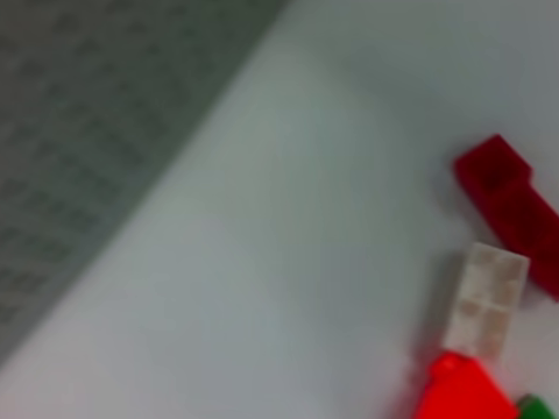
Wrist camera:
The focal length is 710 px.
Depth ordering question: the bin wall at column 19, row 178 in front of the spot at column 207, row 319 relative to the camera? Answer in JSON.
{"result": true}
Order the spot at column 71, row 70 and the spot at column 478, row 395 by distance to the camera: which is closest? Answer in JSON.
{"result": "spot at column 71, row 70"}
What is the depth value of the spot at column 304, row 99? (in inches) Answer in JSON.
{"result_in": 9}
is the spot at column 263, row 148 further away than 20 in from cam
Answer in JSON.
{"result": false}
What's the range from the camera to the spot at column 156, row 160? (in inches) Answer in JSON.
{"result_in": 8}
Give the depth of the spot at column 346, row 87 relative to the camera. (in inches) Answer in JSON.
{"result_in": 9}
